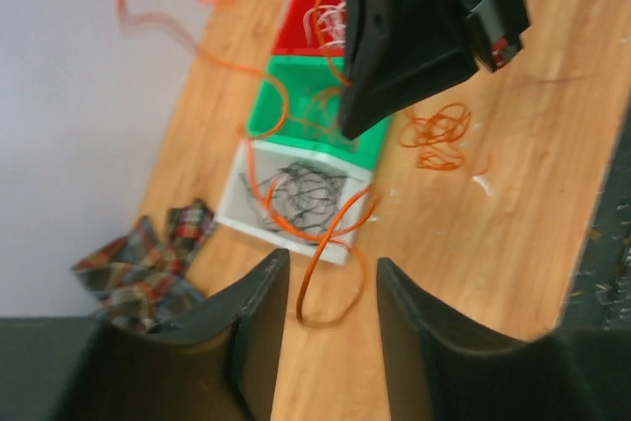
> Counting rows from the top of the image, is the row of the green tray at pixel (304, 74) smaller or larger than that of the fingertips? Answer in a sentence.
The row number is smaller for the green tray at pixel (304, 74).
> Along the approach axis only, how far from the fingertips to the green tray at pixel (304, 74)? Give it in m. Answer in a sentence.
The forward offset of the green tray at pixel (304, 74) from the gripper's fingertips along the approach axis is 0.40 m.
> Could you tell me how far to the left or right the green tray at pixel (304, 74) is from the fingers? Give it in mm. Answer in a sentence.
The sideways correction needed to align the end effector with the green tray at pixel (304, 74) is 47 mm to the left.
